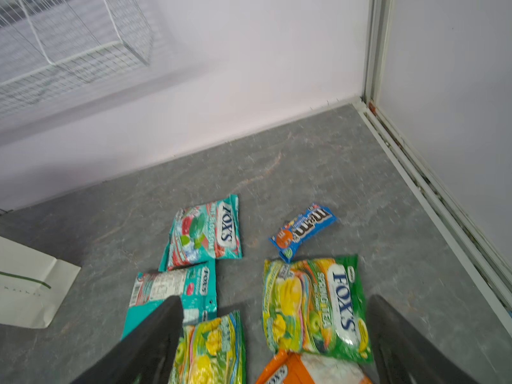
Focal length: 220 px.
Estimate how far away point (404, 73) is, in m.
0.46
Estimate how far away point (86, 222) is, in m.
0.56
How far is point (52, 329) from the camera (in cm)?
41.1
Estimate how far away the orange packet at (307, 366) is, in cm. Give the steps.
Real size: about 12.4 cm
Opposite edges: (266, 366), (359, 366)
Apparent size = 359 - 266 = 93 px
Distance from the camera = focal length * real size / apparent size = 220 * 12.4 / 93 = 29.3 cm
